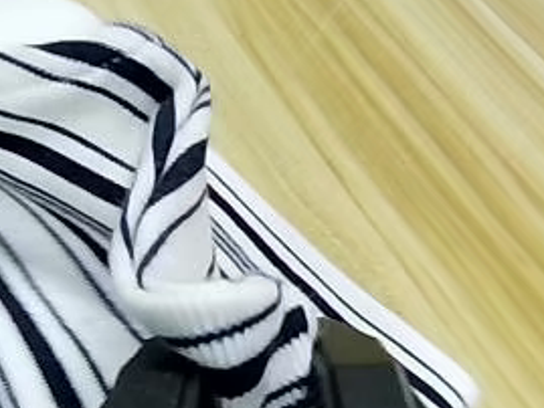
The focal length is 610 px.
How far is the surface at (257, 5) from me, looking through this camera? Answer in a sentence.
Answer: Its depth is about 26.9 centimeters.
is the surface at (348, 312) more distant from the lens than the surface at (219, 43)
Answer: No.
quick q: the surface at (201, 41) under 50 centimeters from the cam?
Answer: Yes.
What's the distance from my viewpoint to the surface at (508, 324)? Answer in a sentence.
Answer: It's about 18.8 centimeters away.
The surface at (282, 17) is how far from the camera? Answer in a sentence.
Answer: The depth is 26.8 centimeters.
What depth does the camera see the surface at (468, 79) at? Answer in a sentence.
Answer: That's 27.6 centimeters.
